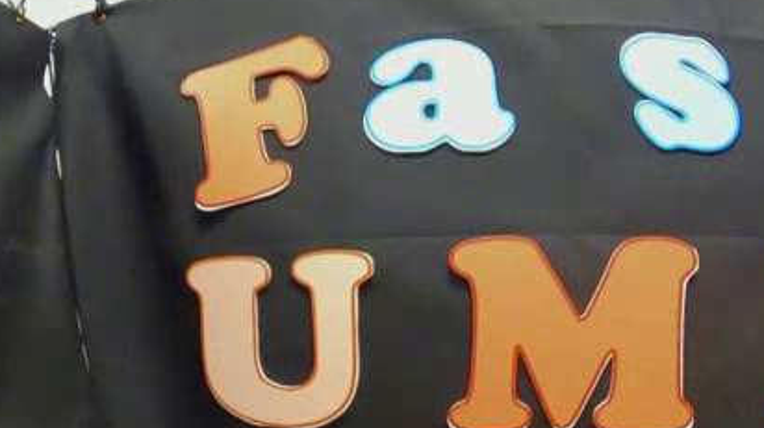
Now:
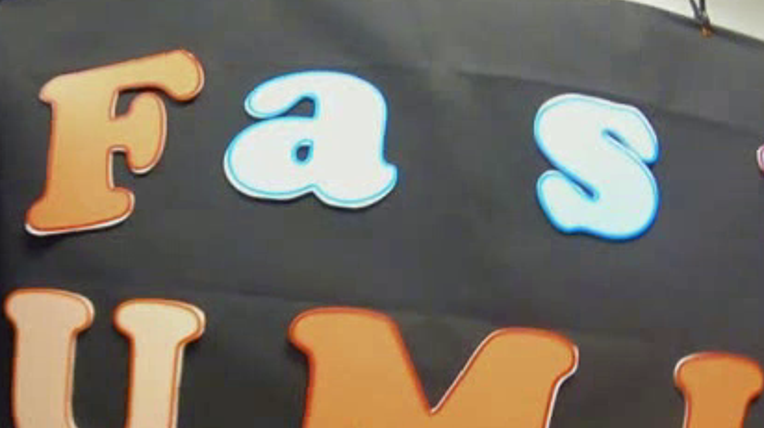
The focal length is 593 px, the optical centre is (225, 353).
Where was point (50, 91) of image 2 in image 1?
[191, 86]
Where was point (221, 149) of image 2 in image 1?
[358, 116]
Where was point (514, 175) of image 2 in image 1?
[612, 107]
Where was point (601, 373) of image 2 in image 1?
[721, 270]
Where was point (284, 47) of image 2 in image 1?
[389, 22]
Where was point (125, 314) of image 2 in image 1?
[300, 267]
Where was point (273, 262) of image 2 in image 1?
[422, 206]
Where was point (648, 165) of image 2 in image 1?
[723, 86]
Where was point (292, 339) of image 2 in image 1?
[452, 269]
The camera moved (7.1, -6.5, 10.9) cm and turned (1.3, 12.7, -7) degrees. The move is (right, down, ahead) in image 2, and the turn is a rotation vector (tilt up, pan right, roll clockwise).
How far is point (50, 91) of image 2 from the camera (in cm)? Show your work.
Match in image 1: (191, 86)
Lens distortion: too large to triangulate
Depth by eye ≈ 86.6 cm
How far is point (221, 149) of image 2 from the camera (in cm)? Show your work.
Match in image 1: (358, 116)
Lens distortion: too large to triangulate
Depth by eye ≈ 79.1 cm
